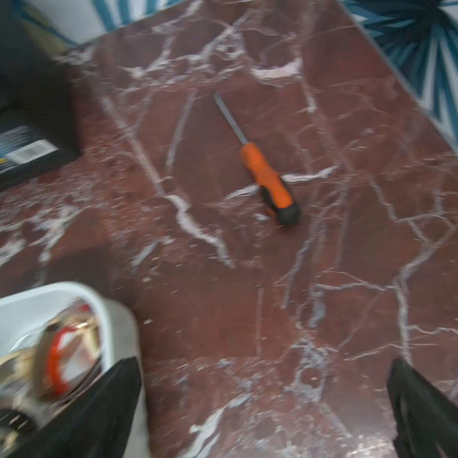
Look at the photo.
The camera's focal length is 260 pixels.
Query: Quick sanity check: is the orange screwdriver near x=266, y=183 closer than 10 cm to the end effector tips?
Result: no
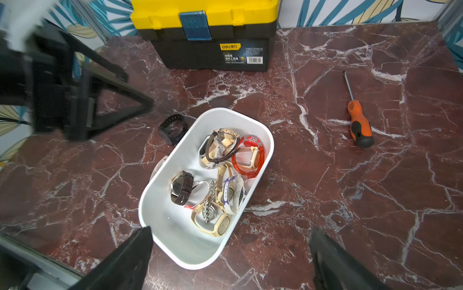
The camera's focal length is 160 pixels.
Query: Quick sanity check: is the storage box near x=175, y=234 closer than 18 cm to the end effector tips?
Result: no
